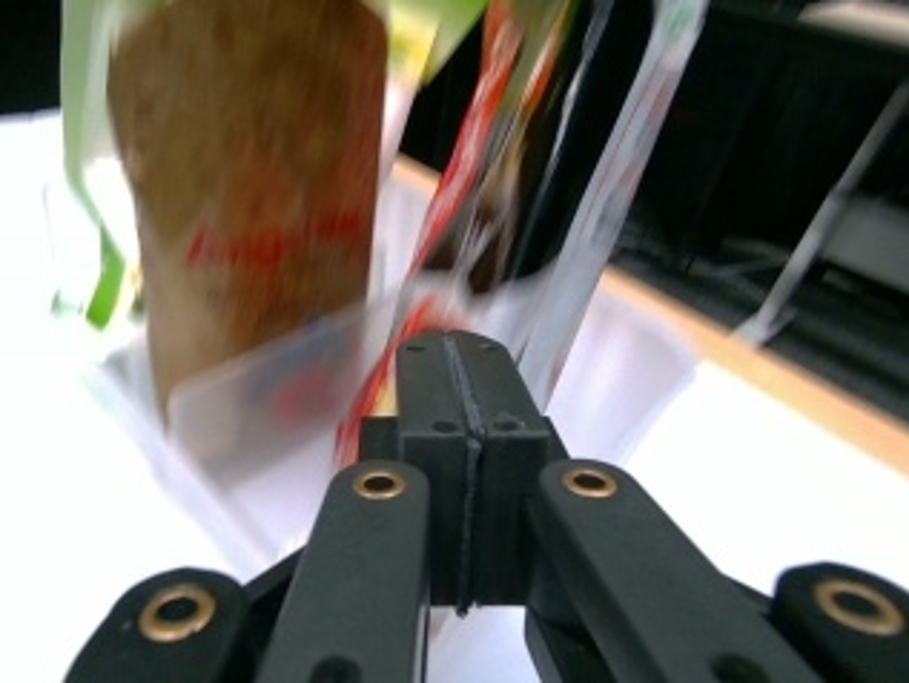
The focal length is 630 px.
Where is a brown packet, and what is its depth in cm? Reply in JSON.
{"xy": [245, 73], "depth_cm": 17.2}
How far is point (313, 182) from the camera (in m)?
0.201
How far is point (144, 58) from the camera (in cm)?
16.4
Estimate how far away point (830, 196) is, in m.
1.336
